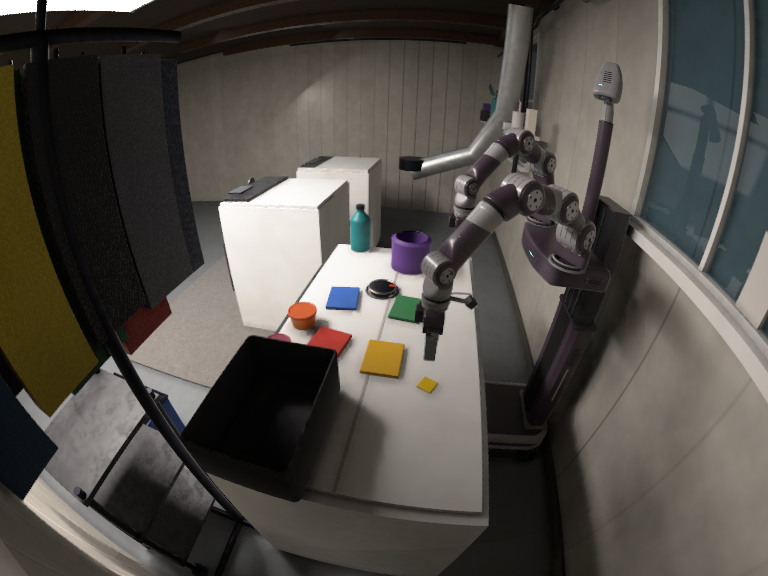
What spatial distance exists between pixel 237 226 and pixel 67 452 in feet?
5.540

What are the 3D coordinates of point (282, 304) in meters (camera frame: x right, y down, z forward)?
(-0.719, 0.117, 2.291)

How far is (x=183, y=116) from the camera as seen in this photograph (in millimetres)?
4650

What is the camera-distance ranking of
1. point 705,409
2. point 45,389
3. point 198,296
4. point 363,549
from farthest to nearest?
point 198,296 → point 363,549 → point 705,409 → point 45,389

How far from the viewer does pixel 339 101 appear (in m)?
4.282

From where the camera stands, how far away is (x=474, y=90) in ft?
12.794

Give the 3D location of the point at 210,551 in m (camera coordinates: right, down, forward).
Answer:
(-0.805, 1.223, 1.059)

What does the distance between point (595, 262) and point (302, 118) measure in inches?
185.69

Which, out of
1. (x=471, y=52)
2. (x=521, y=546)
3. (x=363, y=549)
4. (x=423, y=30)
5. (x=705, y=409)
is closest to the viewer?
(x=705, y=409)

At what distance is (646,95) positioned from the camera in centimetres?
85.2

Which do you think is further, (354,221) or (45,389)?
(354,221)

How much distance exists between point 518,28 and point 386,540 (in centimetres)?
276.9

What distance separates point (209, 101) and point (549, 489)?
6440 mm

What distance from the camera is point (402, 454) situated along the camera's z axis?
29.59 inches

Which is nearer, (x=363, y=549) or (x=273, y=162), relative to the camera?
(x=363, y=549)

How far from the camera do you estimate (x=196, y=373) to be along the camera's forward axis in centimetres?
200.5

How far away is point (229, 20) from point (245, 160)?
2.727 metres

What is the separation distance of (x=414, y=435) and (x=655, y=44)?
159.5 centimetres

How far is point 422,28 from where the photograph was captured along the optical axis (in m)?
3.289

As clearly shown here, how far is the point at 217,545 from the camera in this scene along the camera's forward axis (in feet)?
3.589

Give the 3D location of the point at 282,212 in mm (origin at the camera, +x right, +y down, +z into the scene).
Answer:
(-612, -455, 1915)

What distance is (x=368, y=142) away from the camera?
455.2 centimetres

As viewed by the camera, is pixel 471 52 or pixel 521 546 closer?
pixel 521 546
